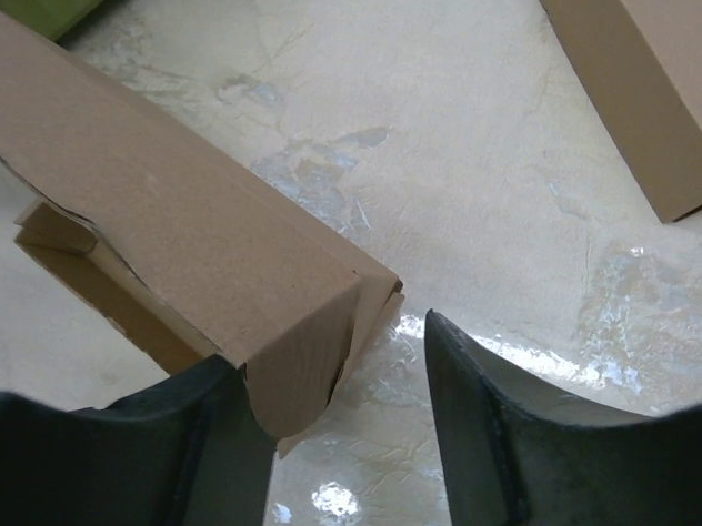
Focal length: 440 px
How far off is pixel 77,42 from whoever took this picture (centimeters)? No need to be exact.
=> 32 centimeters
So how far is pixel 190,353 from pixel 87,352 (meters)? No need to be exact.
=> 0.07 meters
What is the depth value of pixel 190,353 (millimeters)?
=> 247 millimeters
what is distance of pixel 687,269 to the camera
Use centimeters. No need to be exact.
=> 24 centimeters
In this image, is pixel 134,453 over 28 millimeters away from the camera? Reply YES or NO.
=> YES
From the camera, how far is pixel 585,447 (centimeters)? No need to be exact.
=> 5 centimeters
